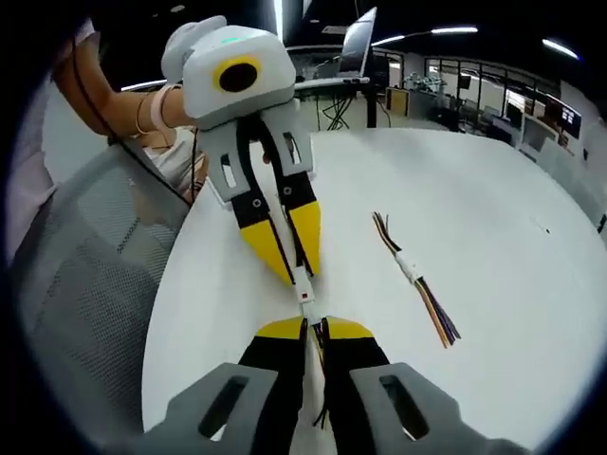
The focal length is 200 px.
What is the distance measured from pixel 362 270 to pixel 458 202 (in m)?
0.193

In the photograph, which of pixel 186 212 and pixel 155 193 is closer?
pixel 155 193

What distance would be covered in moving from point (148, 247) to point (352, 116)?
3586 millimetres

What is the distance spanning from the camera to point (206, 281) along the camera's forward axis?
0.177 metres

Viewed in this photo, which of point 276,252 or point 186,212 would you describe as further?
point 186,212

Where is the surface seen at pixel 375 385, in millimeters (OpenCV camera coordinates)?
(21, 50, 47)

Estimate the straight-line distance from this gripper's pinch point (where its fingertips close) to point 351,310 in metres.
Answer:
0.028

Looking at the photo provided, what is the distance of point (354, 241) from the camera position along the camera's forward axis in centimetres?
19.8

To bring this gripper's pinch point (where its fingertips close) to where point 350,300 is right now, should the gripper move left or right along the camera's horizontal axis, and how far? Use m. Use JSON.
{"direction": "right", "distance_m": 0.021}

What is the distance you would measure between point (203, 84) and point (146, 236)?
0.220m

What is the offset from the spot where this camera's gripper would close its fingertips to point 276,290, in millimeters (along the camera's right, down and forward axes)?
(-40, -3, 37)

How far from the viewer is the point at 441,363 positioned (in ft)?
0.319

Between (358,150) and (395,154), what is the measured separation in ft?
0.247

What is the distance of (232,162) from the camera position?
5.01 inches

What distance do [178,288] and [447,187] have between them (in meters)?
0.389

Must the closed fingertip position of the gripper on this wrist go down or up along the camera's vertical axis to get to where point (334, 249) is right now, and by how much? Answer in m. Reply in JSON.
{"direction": "up", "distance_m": 0.035}

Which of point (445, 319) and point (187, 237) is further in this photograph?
point (187, 237)

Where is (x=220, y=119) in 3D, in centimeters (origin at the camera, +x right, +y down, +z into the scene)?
(-6.3, -7.7, 11.5)

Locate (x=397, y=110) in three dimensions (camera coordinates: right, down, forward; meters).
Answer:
(2.015, -2.733, 3.676)

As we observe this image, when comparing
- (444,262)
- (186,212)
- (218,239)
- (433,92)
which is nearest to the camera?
(444,262)

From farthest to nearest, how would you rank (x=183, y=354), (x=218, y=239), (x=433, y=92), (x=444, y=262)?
(x=433, y=92)
(x=218, y=239)
(x=444, y=262)
(x=183, y=354)

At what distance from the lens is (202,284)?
0.569ft

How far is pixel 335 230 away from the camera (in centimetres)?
21.3

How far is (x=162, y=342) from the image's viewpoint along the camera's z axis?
124 millimetres

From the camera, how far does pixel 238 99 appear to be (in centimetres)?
9.9

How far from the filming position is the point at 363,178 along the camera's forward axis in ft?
0.952

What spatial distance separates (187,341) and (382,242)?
0.209 meters
